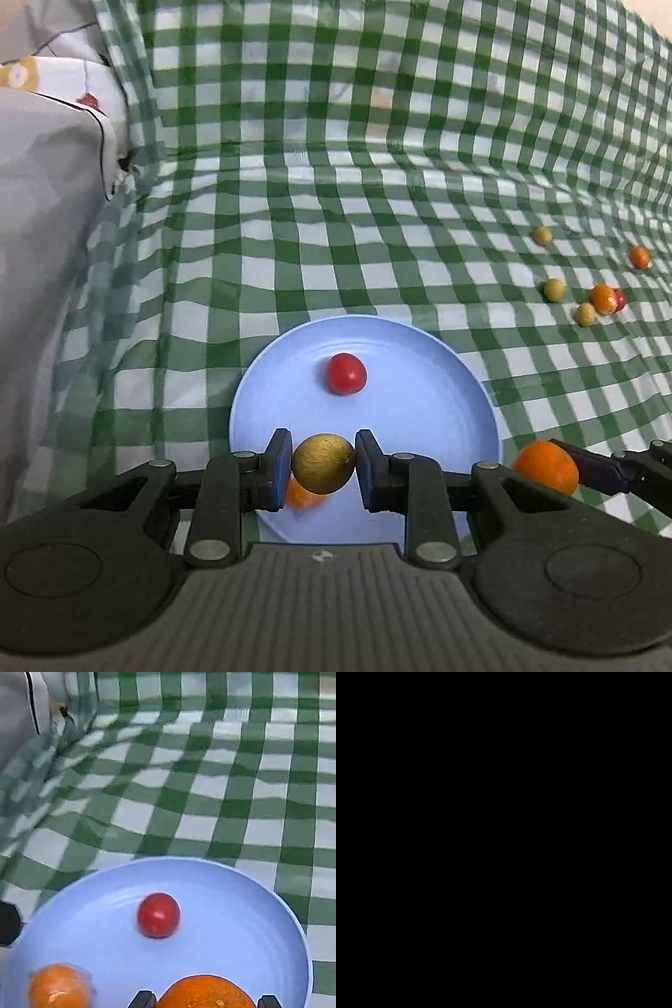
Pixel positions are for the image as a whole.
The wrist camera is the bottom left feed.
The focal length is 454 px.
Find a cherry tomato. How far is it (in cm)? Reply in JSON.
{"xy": [158, 915], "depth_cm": 30.3}
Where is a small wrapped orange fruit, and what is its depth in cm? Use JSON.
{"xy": [59, 993], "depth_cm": 25.3}
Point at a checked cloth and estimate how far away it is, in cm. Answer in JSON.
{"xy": [333, 766], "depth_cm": 44.9}
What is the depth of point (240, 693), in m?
0.556
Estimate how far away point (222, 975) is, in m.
0.286
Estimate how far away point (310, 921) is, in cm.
31.8
